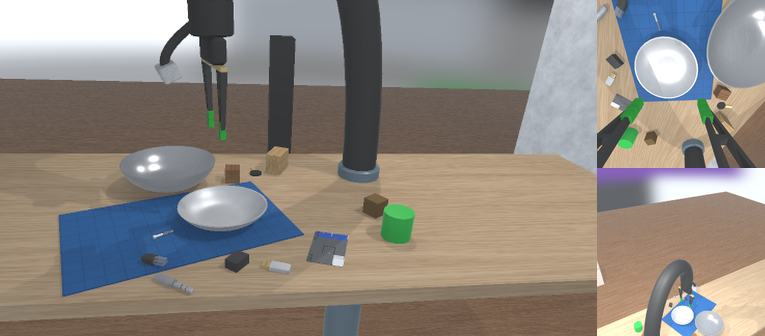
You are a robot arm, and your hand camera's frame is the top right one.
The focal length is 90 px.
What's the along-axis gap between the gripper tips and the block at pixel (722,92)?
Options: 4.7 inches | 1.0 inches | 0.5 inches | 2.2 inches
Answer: 4.7 inches
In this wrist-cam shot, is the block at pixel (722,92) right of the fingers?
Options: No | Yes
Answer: Yes
